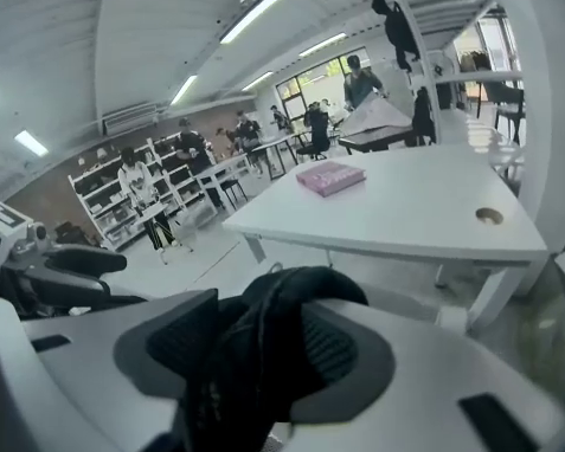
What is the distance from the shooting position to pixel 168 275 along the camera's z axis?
1883 millimetres

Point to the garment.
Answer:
(254, 350)

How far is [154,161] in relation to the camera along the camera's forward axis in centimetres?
343.7

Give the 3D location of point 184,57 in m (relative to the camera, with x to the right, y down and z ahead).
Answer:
(-1.665, -2.998, 2.042)

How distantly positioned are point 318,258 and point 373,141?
3.582 feet

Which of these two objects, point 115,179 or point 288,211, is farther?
point 115,179

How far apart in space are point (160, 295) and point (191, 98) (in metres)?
4.987

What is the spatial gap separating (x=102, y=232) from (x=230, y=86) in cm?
516.0

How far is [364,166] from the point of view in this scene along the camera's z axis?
2.097 feet

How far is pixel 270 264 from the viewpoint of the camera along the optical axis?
2.056 feet

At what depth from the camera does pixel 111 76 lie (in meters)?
1.396

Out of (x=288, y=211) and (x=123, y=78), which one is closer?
(x=288, y=211)

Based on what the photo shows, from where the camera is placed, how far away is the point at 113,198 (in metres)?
2.875

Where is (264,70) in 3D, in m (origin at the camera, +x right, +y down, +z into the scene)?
(-0.362, -4.308, 3.866)

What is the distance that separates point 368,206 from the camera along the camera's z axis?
421mm

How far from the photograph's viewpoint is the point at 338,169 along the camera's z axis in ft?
1.974

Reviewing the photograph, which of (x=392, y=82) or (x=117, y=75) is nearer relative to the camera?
(x=117, y=75)

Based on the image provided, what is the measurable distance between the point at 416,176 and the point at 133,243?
4.763 meters
